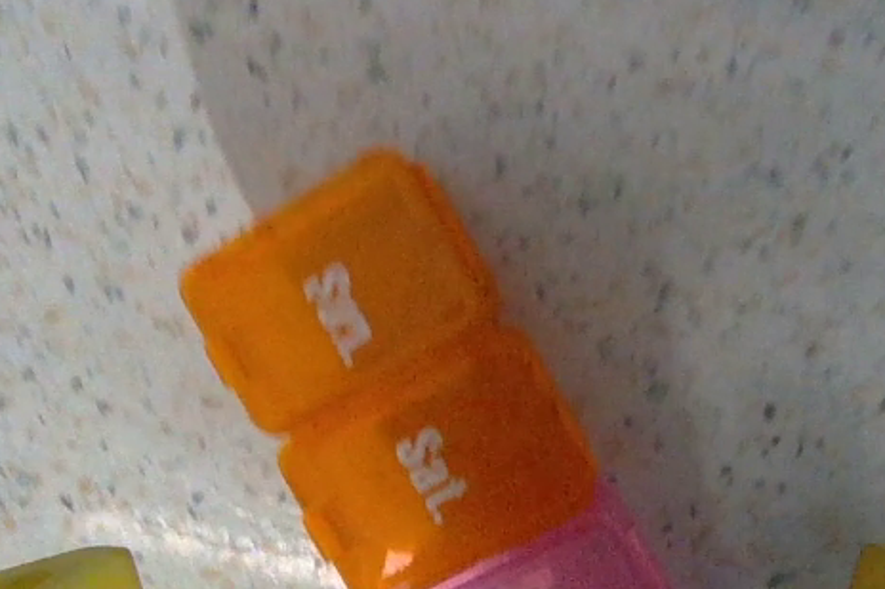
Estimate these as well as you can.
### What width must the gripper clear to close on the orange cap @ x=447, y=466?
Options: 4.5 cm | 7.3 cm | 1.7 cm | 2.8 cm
2.8 cm

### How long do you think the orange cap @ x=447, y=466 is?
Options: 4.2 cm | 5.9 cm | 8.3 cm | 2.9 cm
4.2 cm

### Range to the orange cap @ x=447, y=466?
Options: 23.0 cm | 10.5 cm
10.5 cm

